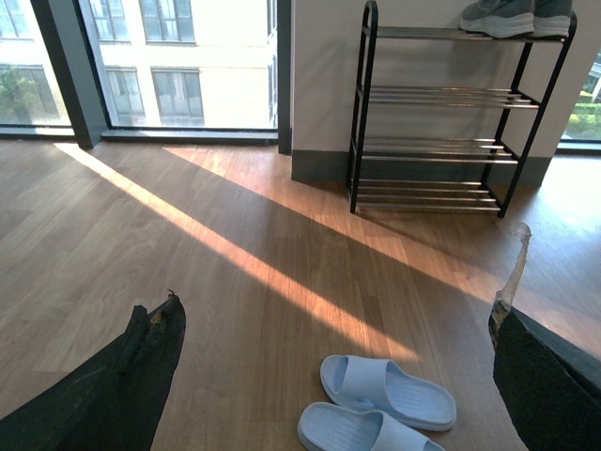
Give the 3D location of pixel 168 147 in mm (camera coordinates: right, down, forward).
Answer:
(-554, -351, 1575)

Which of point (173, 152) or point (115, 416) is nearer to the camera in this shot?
point (115, 416)

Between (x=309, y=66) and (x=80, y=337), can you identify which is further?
(x=309, y=66)

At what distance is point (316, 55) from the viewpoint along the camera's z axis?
3.528 feet

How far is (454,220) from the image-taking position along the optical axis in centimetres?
106.8

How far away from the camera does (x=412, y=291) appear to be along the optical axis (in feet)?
2.706

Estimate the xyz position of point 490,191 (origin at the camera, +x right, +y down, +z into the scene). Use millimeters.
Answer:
(622, -128, 1216)

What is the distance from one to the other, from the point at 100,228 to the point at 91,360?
1.094m

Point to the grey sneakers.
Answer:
(516, 14)

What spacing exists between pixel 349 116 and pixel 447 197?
1.331 feet

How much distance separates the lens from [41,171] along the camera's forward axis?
1369 mm

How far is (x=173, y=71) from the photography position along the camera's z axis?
1593 millimetres

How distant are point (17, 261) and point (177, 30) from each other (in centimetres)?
108.9

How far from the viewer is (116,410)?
0.070m

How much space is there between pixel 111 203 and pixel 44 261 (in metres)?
0.304

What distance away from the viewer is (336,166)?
1.273 metres

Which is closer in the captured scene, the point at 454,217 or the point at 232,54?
the point at 454,217

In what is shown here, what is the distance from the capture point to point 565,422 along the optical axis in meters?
0.073
